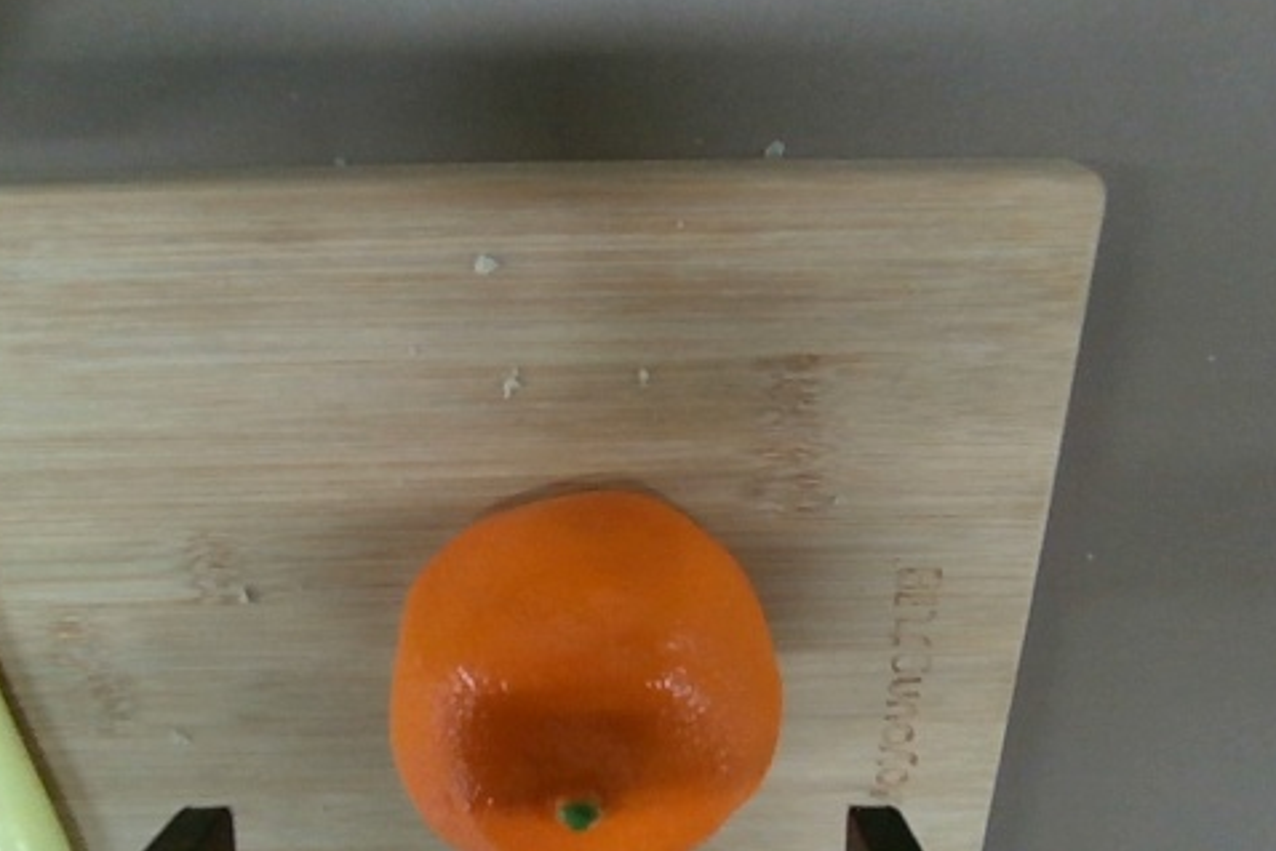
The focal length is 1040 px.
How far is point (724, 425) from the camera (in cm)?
20.8
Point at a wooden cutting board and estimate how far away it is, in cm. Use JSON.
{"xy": [212, 406], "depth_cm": 20.6}
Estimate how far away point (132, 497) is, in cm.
21.5
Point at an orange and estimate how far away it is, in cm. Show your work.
Pixel: (585, 673)
Opposite edges: (390, 738), (769, 647)
Size in pixels = √((769 − 390)² + (738 − 647)²) = 390 px
Actual size ≈ 7.0 cm
Distance from the camera = focal length × actual size / size in pixels = 1040 × 7.0 / 390 = 18.7 cm
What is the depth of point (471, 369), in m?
0.202
